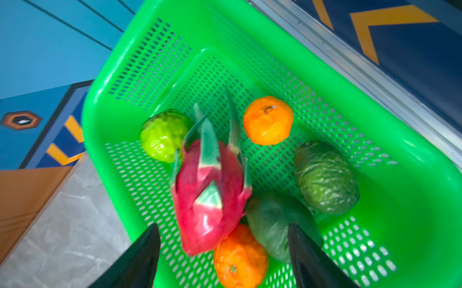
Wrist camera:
Q: If every pixel's x is replaced by image width minus x, does the bumpy green fruit seen at (166, 128) then sit to the right or left of the orange seen at (268, 115)?
A: Right
Q: Knock the orange seen at (268, 115) into the bumpy green fruit seen at (166, 128): which way does the bumpy green fruit seen at (166, 128) go on camera, left or right?
A: Left
